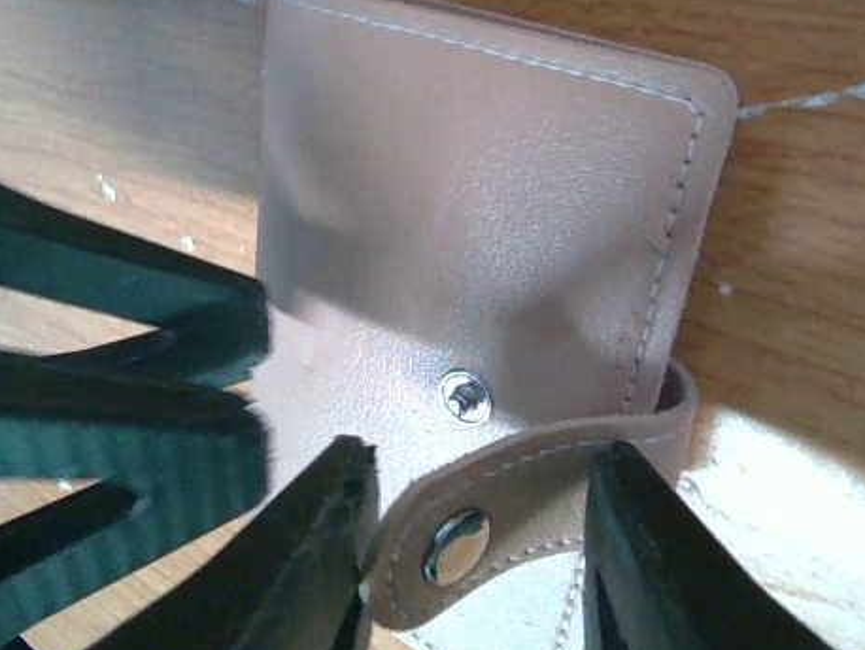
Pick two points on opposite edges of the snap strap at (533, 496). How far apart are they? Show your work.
Physical span: about 4.4 cm
Edges: (366, 576), (692, 421)
Span in pixels = sqrt((692 - 366)^2 + (576 - 421)^2) = 361 px
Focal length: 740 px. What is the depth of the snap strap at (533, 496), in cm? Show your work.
Depth = focal length * physical span / span in pixels = 740 * 4.4 / 361 = 9.0 cm
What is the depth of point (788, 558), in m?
0.106
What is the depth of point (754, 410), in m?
0.104
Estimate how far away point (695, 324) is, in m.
0.106
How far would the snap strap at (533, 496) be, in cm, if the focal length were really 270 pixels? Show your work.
Depth = focal length * physical span / span in pixels = 270 * 4.4 / 361 = 3.3 cm
